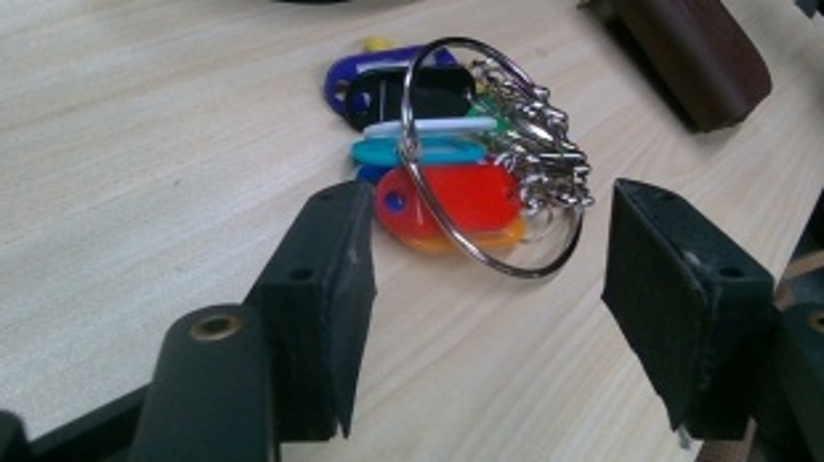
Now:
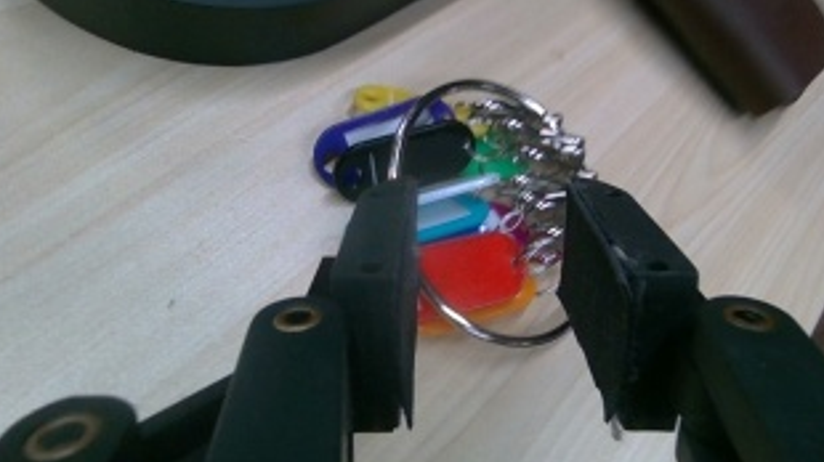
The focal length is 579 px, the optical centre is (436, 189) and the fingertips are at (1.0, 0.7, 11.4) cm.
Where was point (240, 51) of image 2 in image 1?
out of view
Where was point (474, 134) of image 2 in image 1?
[474, 85]
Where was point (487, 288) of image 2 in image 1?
[484, 215]
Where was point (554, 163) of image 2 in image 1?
[542, 126]
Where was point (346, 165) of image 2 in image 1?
[356, 91]
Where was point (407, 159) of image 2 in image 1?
[415, 92]
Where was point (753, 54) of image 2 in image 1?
[709, 72]
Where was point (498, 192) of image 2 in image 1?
[492, 138]
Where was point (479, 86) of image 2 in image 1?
[479, 47]
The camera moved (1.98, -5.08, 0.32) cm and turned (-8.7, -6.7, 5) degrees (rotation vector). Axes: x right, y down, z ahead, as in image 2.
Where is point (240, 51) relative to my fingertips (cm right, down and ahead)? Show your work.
Match in image 1: out of view, so can't triangulate
Depth ≈ 18.2 cm
Right of the camera = (x − centre x) × depth / focal length = (240 − 436) × 18.2 / 579 = -6.2 cm
Down from the camera = (y − centre y) × depth / focal length = (51 − 189) × 18.2 / 579 = -4.3 cm
Offset = (right, down, depth) − fingertips = (-6.2, -4.3, 18.2) − (1.0, 0.7, 11.4) = (-7.2, -5.0, 6.8) cm
If I closed now, would that point be between the fingertips? no
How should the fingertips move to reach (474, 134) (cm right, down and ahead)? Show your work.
Match in image 1: (474, 85)
Lens distortion: small
Corrected for the turn = (474, 85) rotated by (8.7, 6.7, -5) degrees = (532, -17)
Disparity in y = -17 − 134 = -151 px
Pixels from centre = -17 − 189 = -206 px
Depth = (focal length × move down − pixels from centre × move ahead) / disparity = (579 × (-5.08) − (-206) × 0.32) / (-151) = (-2941.32 − (-65.92)) / (-151) = -2875.4 / (-151) = 19.0 cm
Right of the camera = (x − centre x) × depth / focal length = (474 − 436) × 19.0 / 579 = 1.2 cm
Down from the camera = (y − centre y) × depth / focal length = (134 − 189) × 19.0 / 579 = -1.8 cm
Offset = (right, down, depth) − fingertips = (1.2, -1.8, 19.0) − (1.0, 0.7, 11.4) = (0.2, -2.5, 7.6) cm
If I closed now, would that point be between the fingertips? no
